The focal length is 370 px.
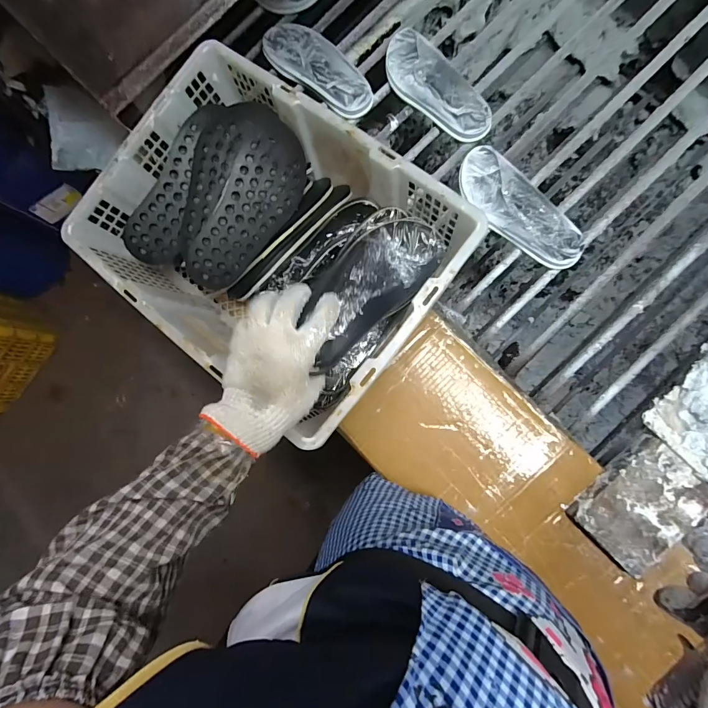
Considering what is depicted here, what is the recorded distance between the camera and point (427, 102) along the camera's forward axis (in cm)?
67.5

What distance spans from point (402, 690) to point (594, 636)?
50.6 cm

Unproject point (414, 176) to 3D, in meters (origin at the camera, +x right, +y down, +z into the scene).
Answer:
(0.073, -0.216, 0.453)

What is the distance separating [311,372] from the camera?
39.7cm

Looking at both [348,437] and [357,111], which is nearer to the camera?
[348,437]

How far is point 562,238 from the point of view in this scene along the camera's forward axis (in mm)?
612

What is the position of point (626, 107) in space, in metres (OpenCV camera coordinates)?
(0.771, -0.697, 1.055)

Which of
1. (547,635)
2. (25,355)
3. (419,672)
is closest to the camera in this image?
(419,672)

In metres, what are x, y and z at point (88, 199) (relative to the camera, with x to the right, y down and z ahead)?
(-0.379, -0.221, 0.533)

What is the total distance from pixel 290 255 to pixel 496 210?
35.8 centimetres

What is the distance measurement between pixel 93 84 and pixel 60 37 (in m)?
0.058

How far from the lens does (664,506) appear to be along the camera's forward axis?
0.500 m

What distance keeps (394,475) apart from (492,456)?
5.95 inches

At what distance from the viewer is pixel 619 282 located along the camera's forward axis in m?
1.164

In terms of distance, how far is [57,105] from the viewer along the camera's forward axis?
27.64 inches

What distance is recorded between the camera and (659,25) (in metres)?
0.884

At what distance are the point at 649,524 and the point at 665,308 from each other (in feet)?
2.354

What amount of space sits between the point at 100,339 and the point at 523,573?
1865mm

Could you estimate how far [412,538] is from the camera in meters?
0.359

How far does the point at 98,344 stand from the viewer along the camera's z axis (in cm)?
168.6

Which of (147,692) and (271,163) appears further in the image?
(271,163)

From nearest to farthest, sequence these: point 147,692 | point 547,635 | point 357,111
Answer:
point 147,692 < point 547,635 < point 357,111

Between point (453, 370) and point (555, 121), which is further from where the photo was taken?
point (555, 121)
